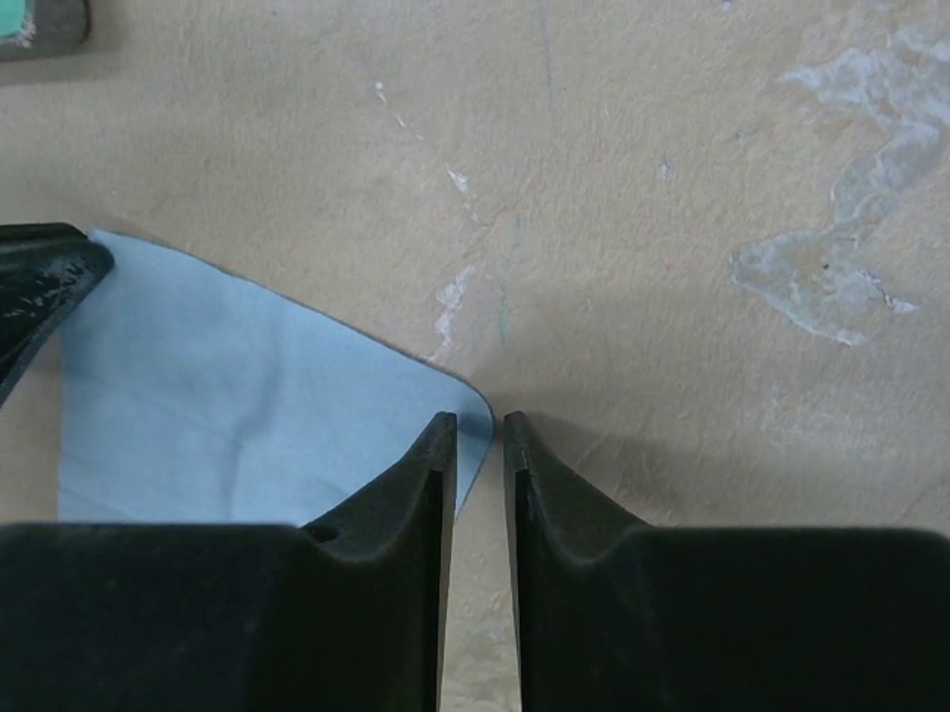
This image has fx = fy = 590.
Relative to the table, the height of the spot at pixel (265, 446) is 0 mm.
